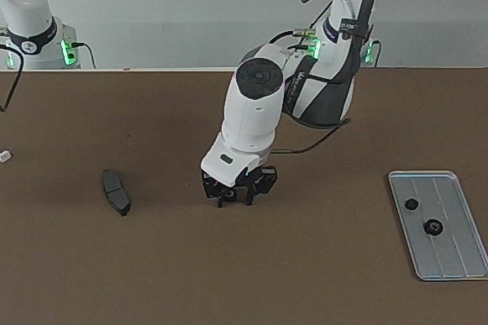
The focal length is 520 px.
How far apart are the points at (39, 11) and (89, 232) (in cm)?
57.6
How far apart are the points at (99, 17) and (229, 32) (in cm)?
48.7
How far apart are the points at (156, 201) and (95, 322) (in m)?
0.261
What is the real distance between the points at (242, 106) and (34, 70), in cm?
78.5
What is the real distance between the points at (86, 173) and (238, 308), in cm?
41.5
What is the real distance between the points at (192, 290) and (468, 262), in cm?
51.6
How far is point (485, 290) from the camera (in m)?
0.926
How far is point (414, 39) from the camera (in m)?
2.026
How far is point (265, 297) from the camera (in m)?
0.913
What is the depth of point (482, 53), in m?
2.111
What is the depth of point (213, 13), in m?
1.888
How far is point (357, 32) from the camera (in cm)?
78.0
